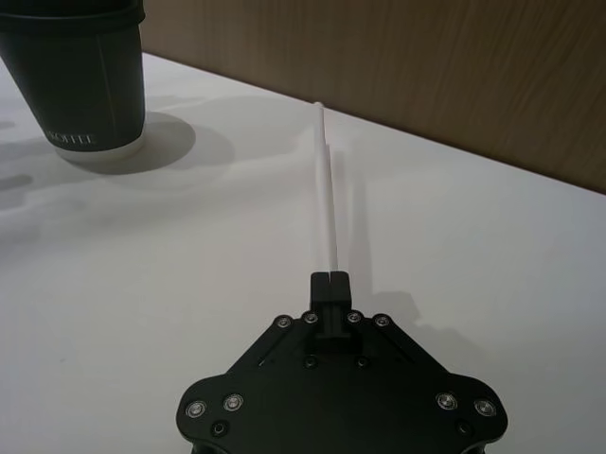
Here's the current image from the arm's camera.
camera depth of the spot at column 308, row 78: 352 millimeters.
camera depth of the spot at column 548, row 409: 177 millimeters.
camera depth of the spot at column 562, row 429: 171 millimeters.
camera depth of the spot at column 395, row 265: 236 millimeters.
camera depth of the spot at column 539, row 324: 215 millimeters.
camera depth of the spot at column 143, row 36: 408 millimeters.
